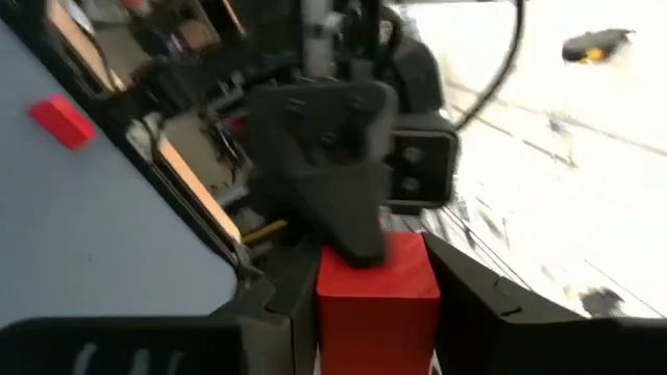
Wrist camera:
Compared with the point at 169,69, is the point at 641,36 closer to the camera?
no
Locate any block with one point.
376,286
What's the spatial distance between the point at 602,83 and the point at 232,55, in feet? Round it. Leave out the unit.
9
